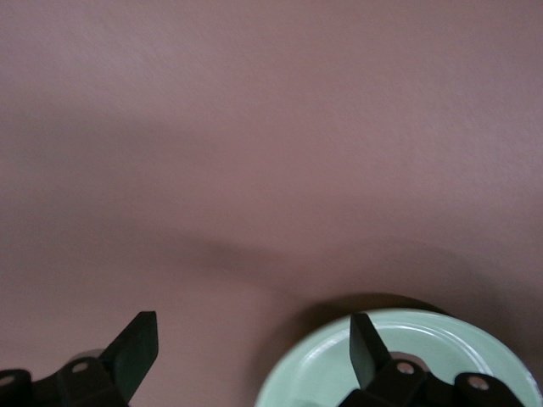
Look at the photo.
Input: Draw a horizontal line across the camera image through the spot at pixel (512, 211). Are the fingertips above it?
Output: no
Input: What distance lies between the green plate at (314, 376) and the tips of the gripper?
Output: approximately 11.1 cm
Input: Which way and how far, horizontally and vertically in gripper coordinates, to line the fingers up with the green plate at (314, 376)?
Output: right: 4.0 cm, down: 7.2 cm
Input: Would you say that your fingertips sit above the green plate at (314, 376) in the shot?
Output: yes
